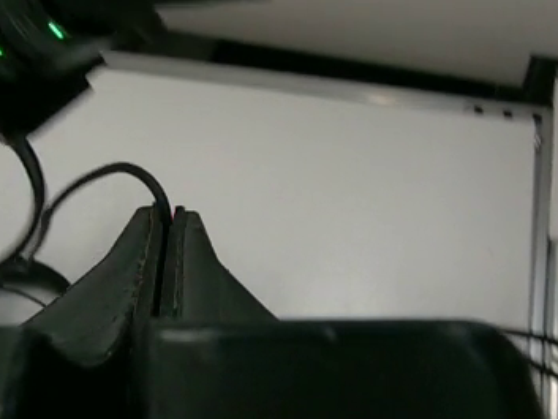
The distance between the lens and pixel (468, 291) is 58.2 cm.
The distance of pixel (131, 320) from pixel (214, 230) is about 55.7 cm.
The distance from the camera to pixel (98, 288) comes out to 9.3 cm.
From the lens, pixel (305, 57) is about 82.2 cm away.
The range from the camera to pixel (460, 29) is 72.6 cm.
